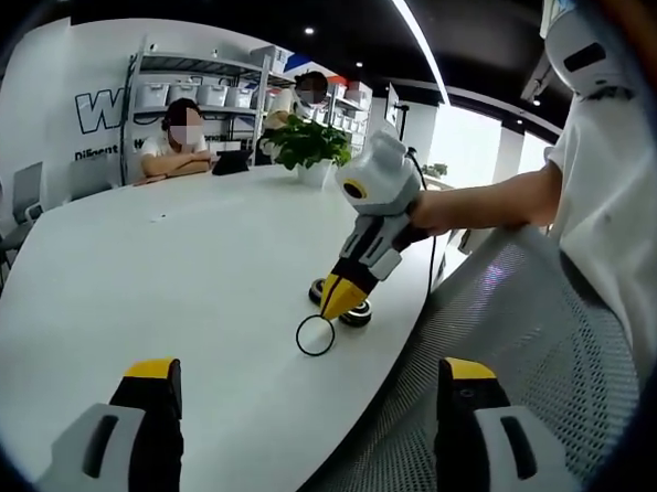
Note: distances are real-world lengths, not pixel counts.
The distance separating point 327,447 and point 162,107 is roughly 2442 millimeters.
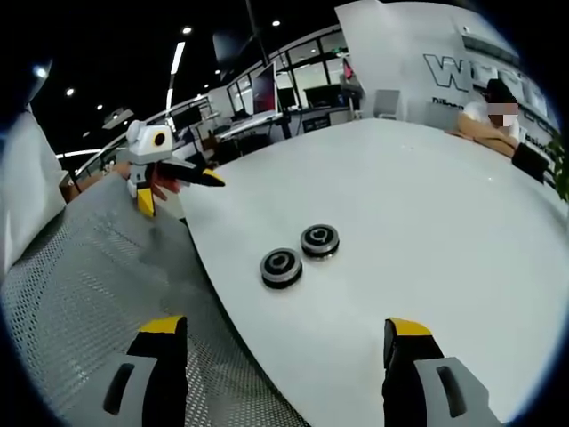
The distance separating point 442,183 and point 351,338 is roughly 335 millimeters.
